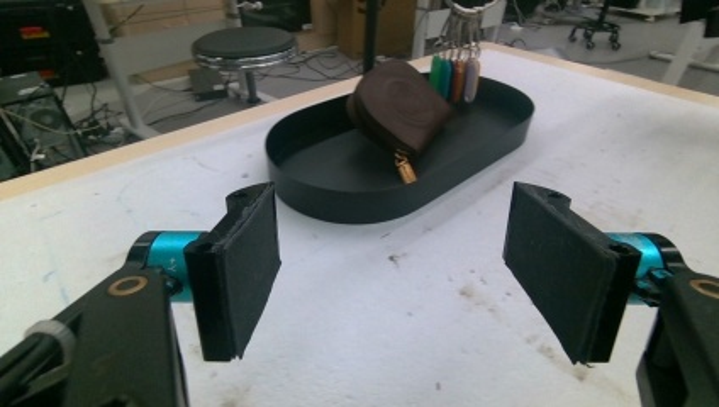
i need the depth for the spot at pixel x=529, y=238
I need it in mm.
95 millimeters
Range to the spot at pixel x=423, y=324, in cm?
20.7 centimeters
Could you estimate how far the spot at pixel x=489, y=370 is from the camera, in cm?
18.6 centimeters
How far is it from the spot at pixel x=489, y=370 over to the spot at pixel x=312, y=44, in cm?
289.3 centimeters
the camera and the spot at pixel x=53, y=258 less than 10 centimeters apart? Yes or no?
No
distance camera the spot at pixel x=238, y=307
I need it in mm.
77 millimeters
